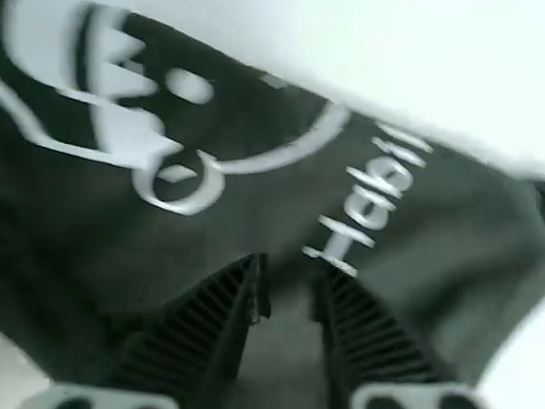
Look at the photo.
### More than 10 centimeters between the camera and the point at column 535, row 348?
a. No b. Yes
b

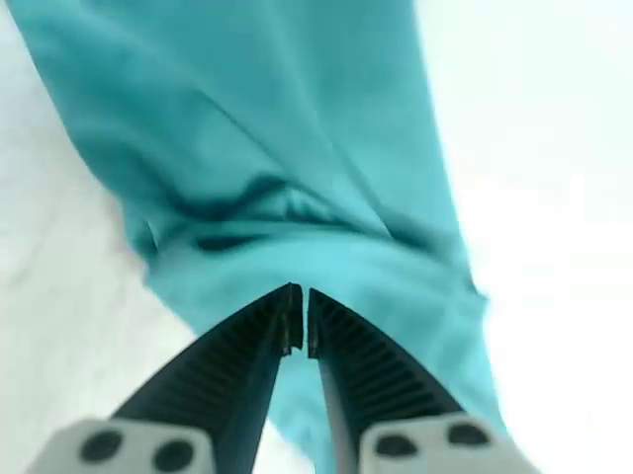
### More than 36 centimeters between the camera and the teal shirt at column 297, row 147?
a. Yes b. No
b

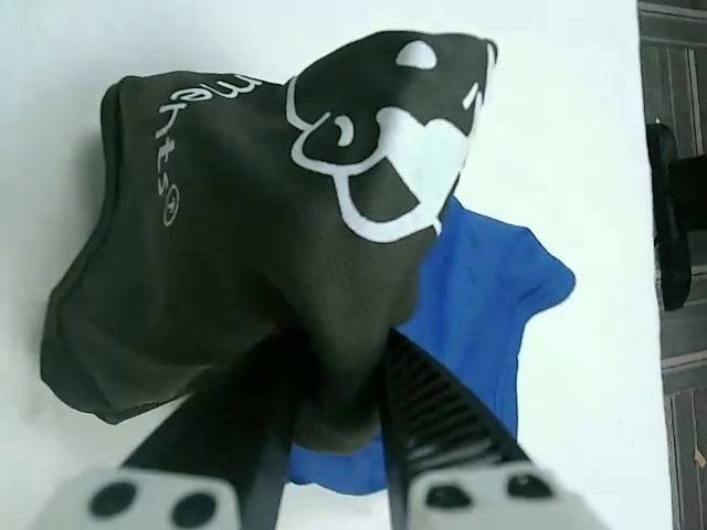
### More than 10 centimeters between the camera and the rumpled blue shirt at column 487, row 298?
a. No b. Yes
b

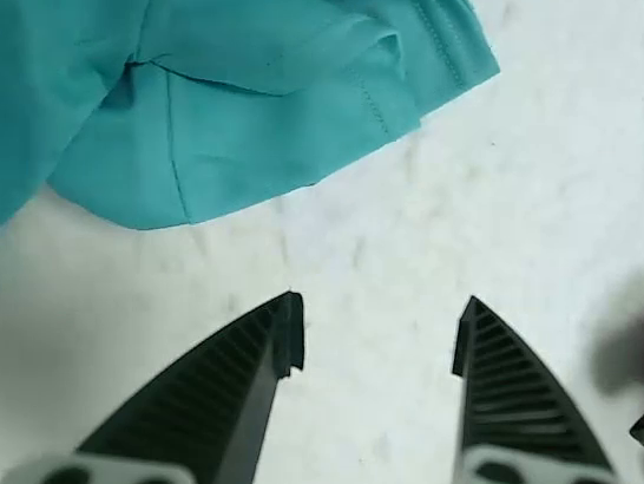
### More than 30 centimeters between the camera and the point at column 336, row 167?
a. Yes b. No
b

